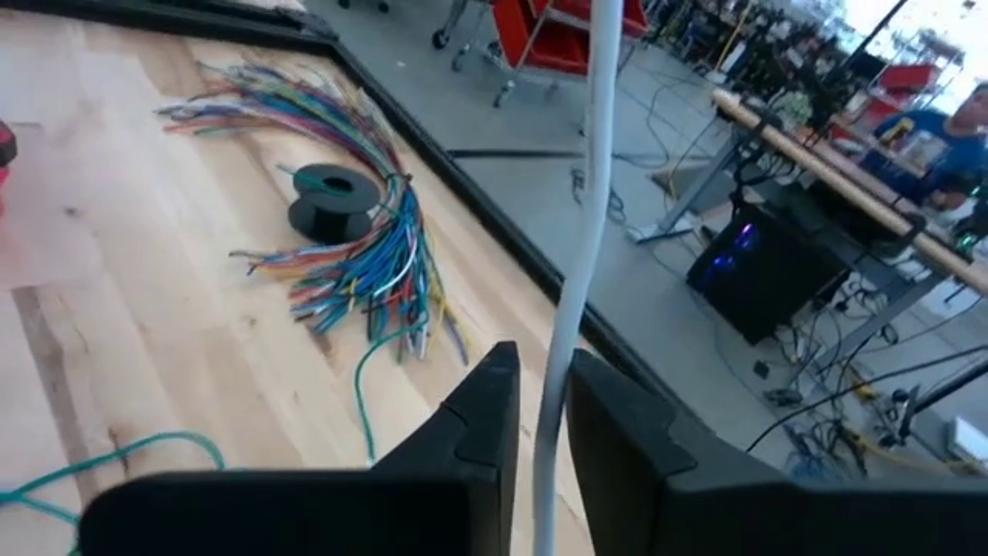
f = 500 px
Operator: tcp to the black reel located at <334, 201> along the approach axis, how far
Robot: 28.1 centimeters
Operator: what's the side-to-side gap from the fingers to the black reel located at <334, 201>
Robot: left 13.6 centimeters
